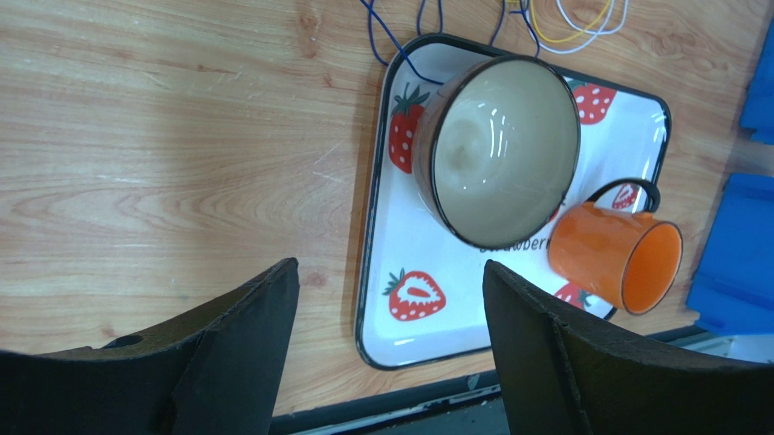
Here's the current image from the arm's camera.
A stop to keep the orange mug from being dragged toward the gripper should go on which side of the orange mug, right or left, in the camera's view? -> left
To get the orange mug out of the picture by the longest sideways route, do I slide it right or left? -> left
